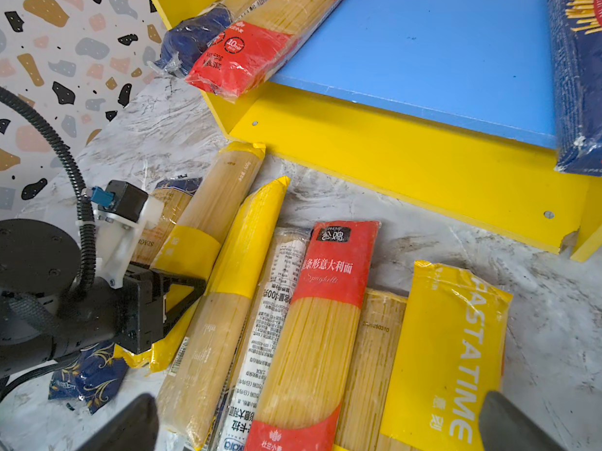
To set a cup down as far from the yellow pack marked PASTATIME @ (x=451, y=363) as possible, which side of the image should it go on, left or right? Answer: Left
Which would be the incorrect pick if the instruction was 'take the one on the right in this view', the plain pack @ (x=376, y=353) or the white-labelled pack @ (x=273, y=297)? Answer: The white-labelled pack
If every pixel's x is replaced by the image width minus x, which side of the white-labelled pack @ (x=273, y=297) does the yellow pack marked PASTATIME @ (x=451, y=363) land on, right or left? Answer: Left
